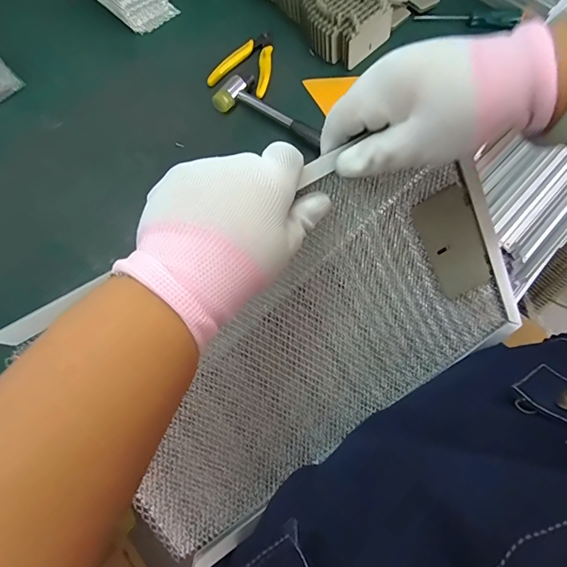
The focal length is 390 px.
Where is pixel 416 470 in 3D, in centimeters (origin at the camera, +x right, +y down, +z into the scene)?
(6.9, 9.6, 20.0)

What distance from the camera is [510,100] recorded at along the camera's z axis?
209 mm

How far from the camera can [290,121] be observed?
1.551ft

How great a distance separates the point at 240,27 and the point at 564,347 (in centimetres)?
55.6

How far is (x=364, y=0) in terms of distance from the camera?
19.58 inches

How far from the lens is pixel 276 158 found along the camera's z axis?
0.23 metres

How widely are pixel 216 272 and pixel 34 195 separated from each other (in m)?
0.45

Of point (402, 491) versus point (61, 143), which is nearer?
point (402, 491)

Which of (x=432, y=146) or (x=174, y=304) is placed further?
(x=432, y=146)

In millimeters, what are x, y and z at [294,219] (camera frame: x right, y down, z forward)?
(7, -40, 243)

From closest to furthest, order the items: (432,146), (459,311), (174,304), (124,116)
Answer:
(174,304), (432,146), (459,311), (124,116)

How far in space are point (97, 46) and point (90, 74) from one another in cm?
4.3

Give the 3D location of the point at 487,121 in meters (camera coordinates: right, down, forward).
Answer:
(0.114, -0.091, 0.218)

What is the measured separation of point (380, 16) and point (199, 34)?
0.25 metres

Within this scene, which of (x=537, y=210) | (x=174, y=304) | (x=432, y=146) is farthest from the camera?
(x=537, y=210)

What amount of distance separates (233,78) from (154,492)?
46.4 centimetres

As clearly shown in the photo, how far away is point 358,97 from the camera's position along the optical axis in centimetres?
23.3

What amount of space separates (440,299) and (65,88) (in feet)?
1.84

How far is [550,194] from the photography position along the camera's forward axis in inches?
18.97

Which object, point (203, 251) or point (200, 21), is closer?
point (203, 251)

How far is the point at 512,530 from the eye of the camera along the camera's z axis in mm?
150

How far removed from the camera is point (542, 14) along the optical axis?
0.51 metres

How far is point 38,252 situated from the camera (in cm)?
50.1
